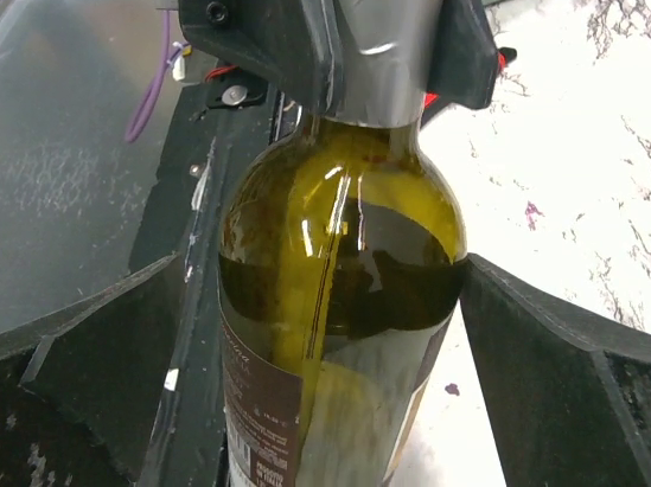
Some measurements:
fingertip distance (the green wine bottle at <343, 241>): 4.5 cm
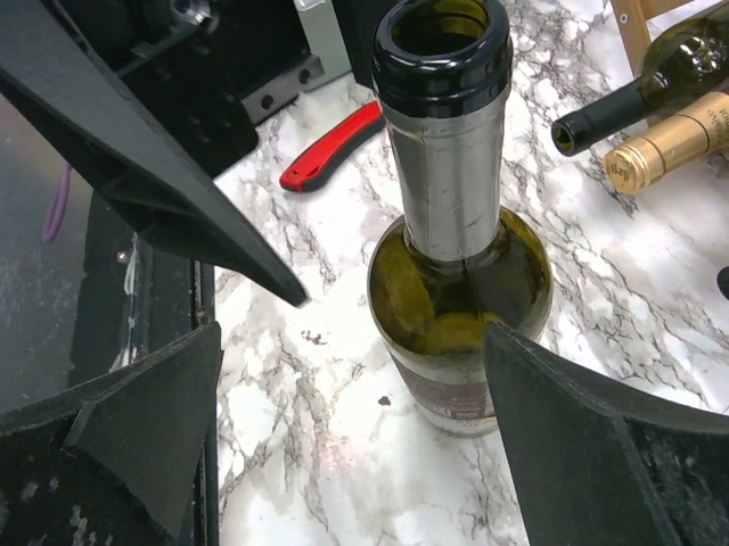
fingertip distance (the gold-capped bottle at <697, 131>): 21.8 cm
